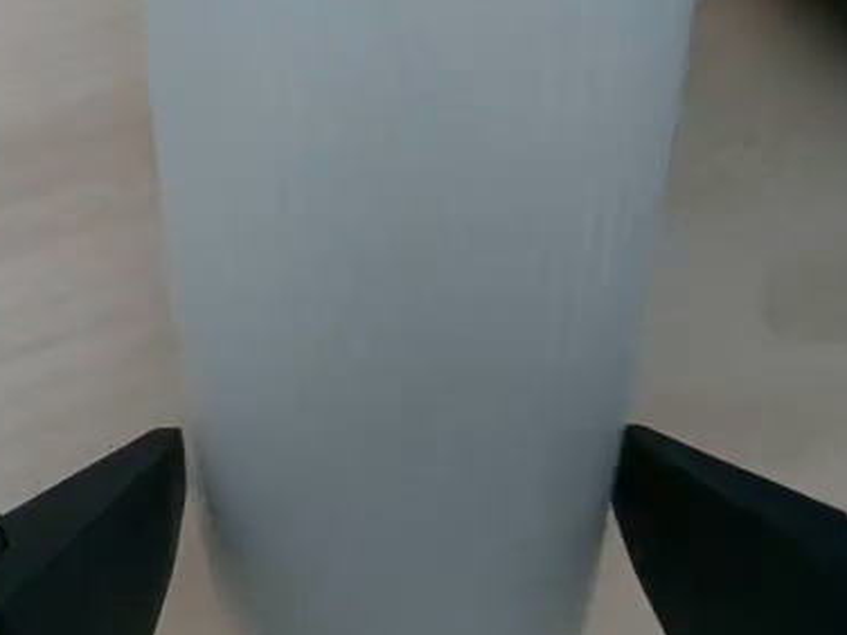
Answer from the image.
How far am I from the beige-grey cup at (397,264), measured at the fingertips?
3.9 centimeters
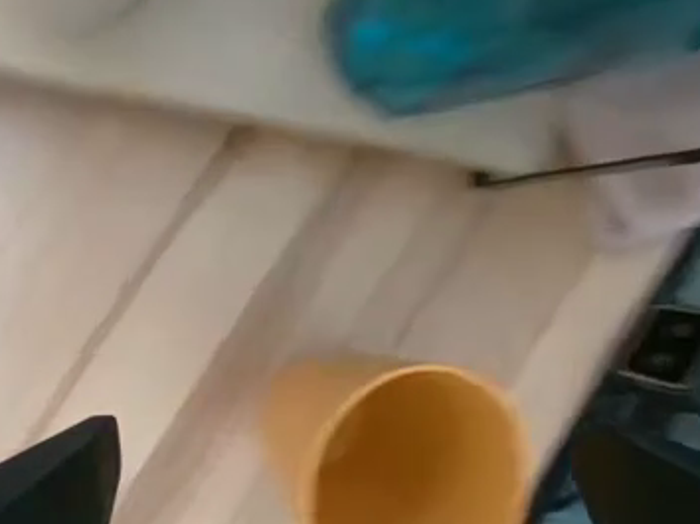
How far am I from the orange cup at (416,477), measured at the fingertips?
15.7 centimeters
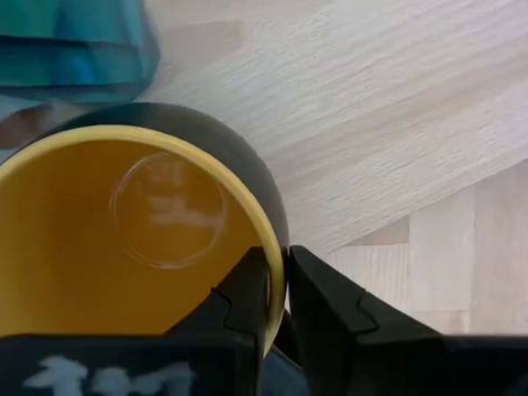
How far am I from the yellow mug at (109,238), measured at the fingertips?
8.8 centimeters
